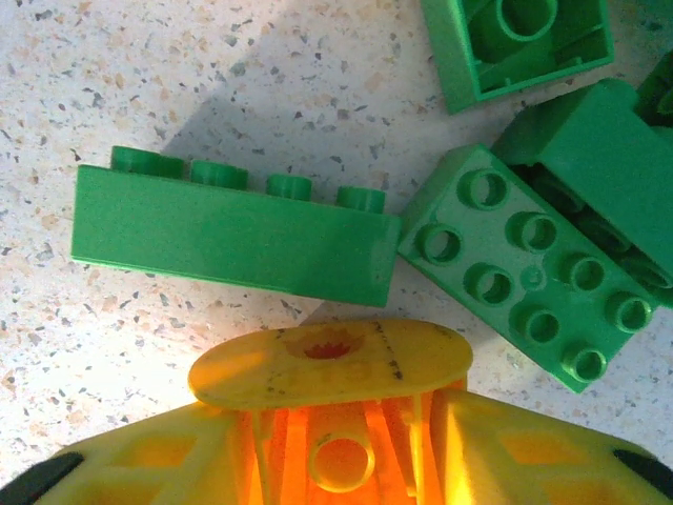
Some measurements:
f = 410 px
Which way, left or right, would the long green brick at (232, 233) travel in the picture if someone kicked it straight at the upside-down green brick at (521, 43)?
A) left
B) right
B)
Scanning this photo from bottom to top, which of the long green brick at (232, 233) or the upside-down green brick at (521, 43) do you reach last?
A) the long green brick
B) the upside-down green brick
B)
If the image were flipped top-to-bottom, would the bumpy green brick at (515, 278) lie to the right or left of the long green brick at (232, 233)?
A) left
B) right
B)
